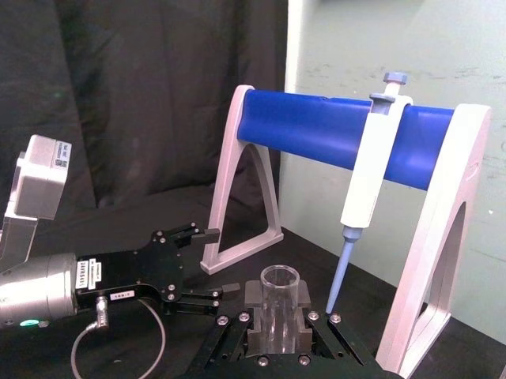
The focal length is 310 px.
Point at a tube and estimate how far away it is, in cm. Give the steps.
Position in the image: (280, 279)
Edge pixels: (262, 309), (296, 309)
Apparent size = 296 - 262 = 34 px
Physical size: about 1.5 cm
Distance = focal length * physical size / apparent size = 310 * 1.5 / 34 = 13.7 cm
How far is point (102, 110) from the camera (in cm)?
64.7
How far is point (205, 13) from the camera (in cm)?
69.3
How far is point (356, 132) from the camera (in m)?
0.31
